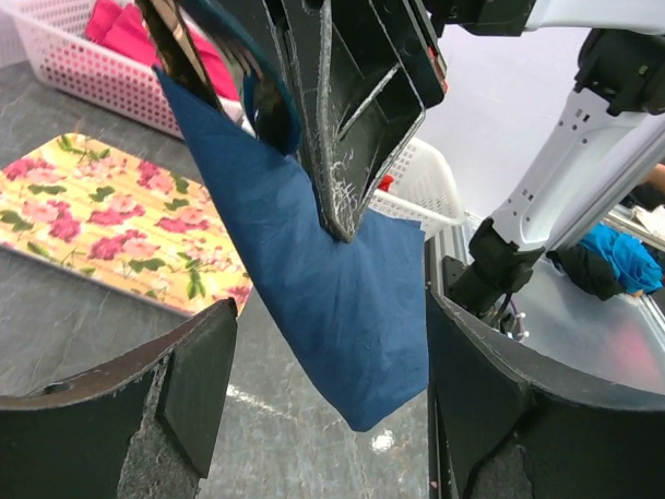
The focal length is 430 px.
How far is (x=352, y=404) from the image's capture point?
0.195 m

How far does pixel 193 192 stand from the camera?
0.582 m

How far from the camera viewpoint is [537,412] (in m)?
0.068

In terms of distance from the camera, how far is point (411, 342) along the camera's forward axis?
208 mm

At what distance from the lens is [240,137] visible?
95 millimetres

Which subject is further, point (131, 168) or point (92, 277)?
point (131, 168)

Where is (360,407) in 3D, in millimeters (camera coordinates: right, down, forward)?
(13, 74, 199)

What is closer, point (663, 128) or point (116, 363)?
point (116, 363)

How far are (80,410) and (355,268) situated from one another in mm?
107

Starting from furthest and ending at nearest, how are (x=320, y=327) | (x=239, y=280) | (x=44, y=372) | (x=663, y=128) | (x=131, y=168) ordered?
(x=663, y=128) → (x=131, y=168) → (x=239, y=280) → (x=44, y=372) → (x=320, y=327)

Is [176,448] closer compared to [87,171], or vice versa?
[176,448]

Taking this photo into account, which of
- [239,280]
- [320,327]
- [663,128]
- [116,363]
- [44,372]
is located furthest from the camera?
[663,128]

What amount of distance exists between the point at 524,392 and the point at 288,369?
1.283 feet

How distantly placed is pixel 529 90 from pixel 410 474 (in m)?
0.670

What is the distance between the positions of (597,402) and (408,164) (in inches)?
30.59

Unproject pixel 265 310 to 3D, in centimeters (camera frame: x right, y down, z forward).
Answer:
(-7.6, 7.0, 48.8)

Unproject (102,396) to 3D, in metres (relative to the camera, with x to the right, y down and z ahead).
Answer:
(-0.037, 0.023, 0.068)

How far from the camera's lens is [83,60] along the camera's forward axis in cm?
58.0

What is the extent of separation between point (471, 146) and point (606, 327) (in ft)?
1.389

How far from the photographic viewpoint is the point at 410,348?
0.208m

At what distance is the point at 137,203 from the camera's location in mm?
524

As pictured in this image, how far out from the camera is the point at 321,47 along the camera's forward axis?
14.1cm

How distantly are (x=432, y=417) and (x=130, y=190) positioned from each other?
453mm
